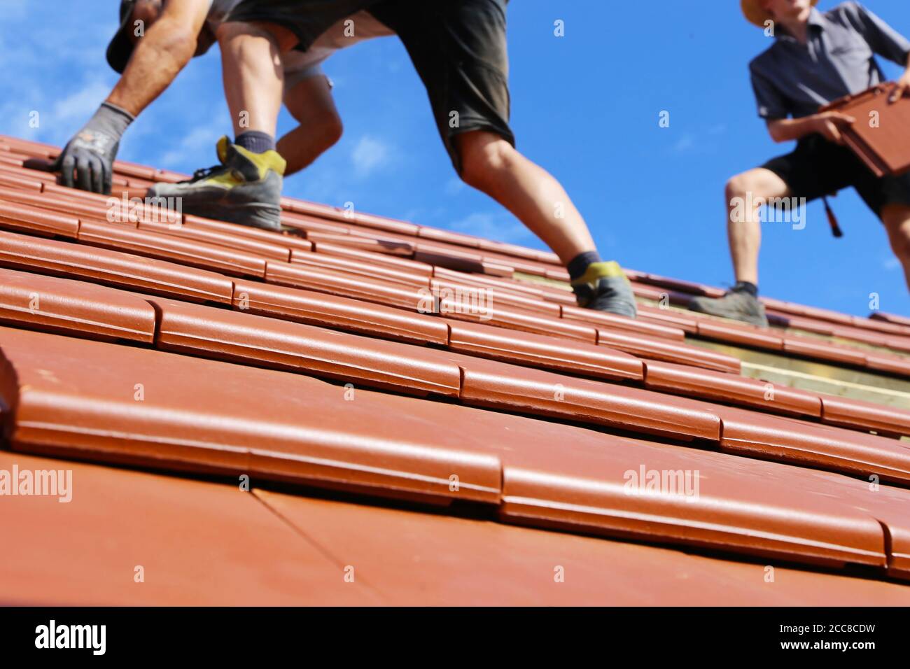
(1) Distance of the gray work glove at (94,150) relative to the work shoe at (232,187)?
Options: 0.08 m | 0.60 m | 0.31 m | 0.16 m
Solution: 0.31 m
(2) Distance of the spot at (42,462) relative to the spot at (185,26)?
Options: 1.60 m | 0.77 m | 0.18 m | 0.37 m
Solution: 1.60 m
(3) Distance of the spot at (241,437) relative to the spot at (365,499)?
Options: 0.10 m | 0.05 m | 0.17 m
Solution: 0.17 m
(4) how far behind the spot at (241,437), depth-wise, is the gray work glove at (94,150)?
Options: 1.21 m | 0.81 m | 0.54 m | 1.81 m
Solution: 1.21 m
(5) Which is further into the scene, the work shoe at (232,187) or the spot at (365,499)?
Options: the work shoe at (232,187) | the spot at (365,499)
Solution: the work shoe at (232,187)
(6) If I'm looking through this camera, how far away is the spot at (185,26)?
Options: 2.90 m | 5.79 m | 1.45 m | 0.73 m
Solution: 2.90 m
